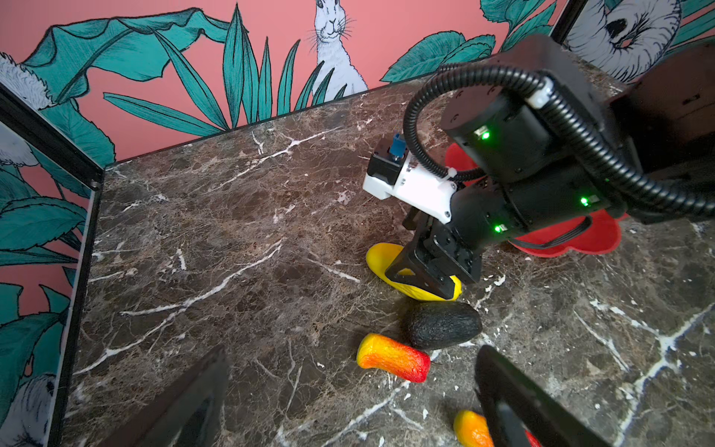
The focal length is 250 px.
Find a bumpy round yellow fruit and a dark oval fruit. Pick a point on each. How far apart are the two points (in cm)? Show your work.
Bumpy round yellow fruit: pixel (470, 424), depth ≈ 25.0 cm
Dark oval fruit: pixel (438, 325), depth ≈ 29.0 cm
Difference in the image plane ≈ 7.9 cm
Depth difference = 29.0 - 25.0 = 4.0 cm
Straight-line distance = sqrt(difference in the image plane^2 + depth difference^2) = sqrt(7.9^2 + 4.0^2) = 8.9 cm
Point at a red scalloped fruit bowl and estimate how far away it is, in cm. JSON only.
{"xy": [599, 239], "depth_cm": 32.8}
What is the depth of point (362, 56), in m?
0.543
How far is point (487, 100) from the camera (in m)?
0.143
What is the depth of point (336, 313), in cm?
33.4
